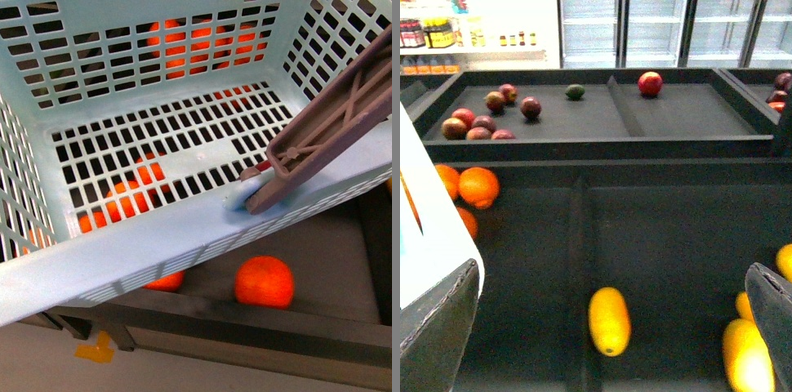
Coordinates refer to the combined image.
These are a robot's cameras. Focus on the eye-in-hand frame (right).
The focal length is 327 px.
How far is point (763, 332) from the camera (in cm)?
9.2
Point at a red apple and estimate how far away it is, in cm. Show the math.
Position in the image: (650, 82)
Opposite edges: (638, 84), (662, 84)
Apparent span = 662 - 638 = 24 px
Physical span: about 8.7 cm
Depth = focal length * physical span / apparent span = 327 * 8.7 / 24 = 118.5 cm
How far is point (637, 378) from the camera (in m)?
0.440
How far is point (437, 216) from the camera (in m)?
0.218
